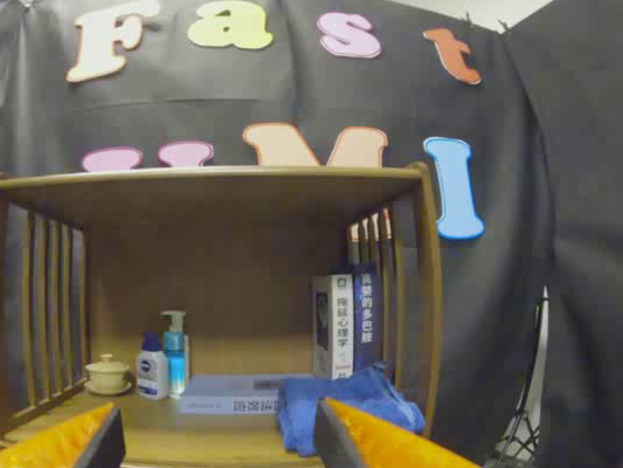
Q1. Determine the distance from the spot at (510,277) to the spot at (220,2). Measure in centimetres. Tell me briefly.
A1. They're about 131.7 cm apart.

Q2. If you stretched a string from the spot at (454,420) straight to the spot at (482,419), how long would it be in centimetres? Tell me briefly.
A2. roughly 12.4 cm

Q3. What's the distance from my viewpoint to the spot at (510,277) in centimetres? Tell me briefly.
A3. Looks like 97.0 cm.

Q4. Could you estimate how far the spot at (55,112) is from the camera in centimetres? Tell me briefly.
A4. Around 83.6 cm.

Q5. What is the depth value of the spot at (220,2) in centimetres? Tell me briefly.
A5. It's about 104.8 cm away.

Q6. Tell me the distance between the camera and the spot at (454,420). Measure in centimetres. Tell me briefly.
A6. That's 90.3 cm.

